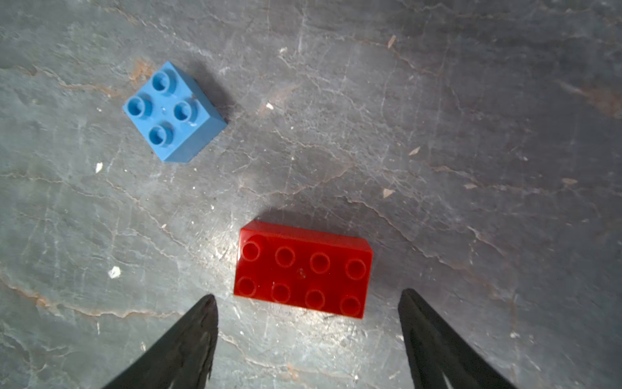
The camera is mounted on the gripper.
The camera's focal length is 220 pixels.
Does the distance from the fingertips to the red eight-stud brick seen at (303, 269), in a straight line, come to at most 40 mm? Return a boolean.
Answer:
true
With fingertips that can travel 70 mm in a straight line, would the gripper manage to reach the blue four-stud brick seen at (172, 112)? Return a boolean.
Answer:
false
